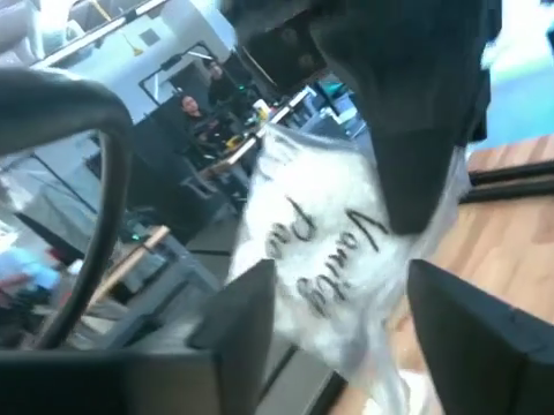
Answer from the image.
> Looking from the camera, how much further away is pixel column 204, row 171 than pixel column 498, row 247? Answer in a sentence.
The depth gap between pixel column 498, row 247 and the farther pixel column 204, row 171 is 11.4ft.
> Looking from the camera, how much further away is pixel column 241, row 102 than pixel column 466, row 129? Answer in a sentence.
The depth gap between pixel column 466, row 129 and the farther pixel column 241, row 102 is 12.8ft.
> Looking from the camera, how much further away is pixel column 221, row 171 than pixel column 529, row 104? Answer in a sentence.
The depth gap between pixel column 529, row 104 and the farther pixel column 221, row 171 is 4.1ft.
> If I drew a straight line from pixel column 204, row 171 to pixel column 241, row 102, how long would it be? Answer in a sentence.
Measured in 3D, the distance from pixel column 204, row 171 to pixel column 241, row 102 is 2.7ft.
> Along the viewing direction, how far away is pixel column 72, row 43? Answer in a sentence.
The z-distance from the camera to pixel column 72, row 43 is 13.5ft.
